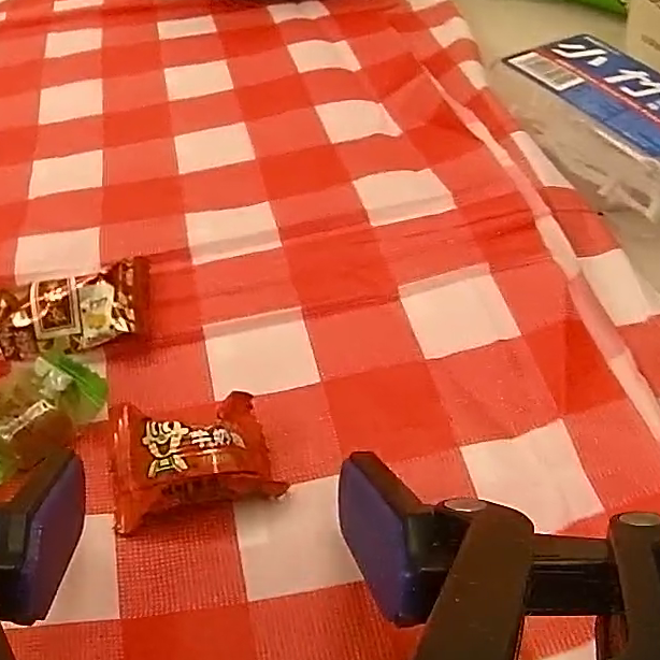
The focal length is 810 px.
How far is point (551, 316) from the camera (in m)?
0.20
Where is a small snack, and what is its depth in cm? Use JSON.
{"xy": [167, 465], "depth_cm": 17.3}
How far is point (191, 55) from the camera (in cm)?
35.3
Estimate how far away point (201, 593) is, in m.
0.16
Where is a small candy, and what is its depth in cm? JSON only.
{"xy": [17, 422], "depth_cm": 18.8}
